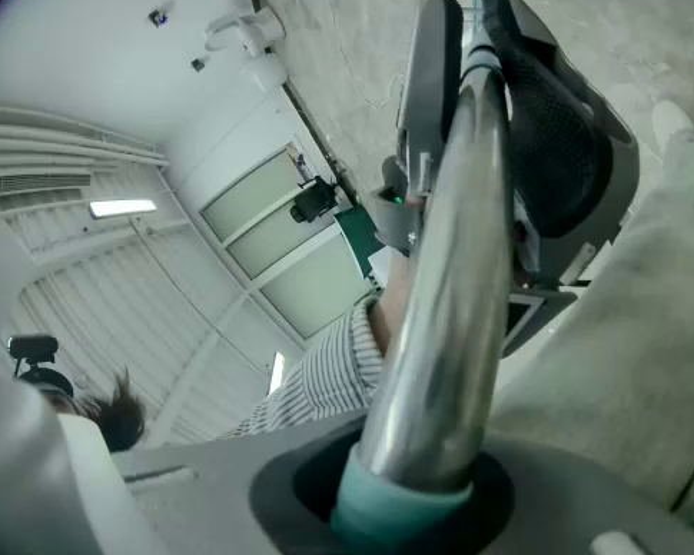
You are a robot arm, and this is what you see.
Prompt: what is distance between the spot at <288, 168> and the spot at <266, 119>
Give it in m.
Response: 0.972

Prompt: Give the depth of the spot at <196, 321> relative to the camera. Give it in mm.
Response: 2776

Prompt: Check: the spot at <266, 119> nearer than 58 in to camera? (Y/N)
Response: N

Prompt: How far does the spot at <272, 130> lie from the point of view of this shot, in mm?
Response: 3561

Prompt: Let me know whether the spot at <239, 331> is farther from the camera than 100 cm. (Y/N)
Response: Y

